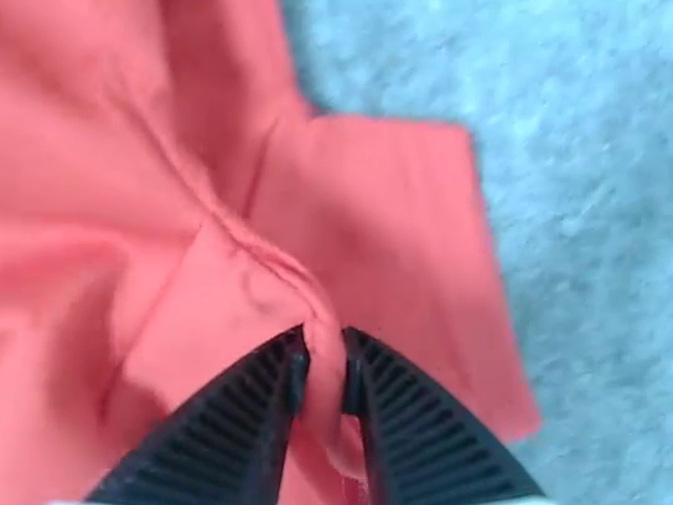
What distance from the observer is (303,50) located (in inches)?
5.39

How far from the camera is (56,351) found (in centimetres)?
15.0

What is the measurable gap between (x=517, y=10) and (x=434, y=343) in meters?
0.089

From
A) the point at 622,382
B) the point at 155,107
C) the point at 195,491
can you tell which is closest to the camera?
the point at 195,491

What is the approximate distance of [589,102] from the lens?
147mm

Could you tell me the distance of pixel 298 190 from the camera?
14.3 centimetres

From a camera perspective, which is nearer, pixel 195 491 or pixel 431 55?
pixel 195 491

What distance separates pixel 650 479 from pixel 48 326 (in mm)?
204

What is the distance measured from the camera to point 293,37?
0.444ft

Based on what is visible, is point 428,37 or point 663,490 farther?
point 663,490

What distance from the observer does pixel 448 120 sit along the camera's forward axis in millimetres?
146

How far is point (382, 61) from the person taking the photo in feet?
0.460

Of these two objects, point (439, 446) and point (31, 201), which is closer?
point (439, 446)

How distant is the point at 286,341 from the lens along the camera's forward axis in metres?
0.124

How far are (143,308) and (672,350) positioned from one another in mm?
165

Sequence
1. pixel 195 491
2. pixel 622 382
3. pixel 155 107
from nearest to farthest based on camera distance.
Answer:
pixel 195 491 → pixel 155 107 → pixel 622 382

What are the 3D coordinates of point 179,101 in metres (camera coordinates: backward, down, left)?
(-0.136, -0.036, 0.037)

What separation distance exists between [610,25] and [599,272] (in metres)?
0.070

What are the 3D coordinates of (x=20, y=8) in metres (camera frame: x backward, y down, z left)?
(-0.133, -0.056, 0.073)

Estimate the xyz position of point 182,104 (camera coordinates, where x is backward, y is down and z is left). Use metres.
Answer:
(-0.137, -0.035, 0.037)

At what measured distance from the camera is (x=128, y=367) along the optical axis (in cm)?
15.6

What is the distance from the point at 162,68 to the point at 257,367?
0.073 meters
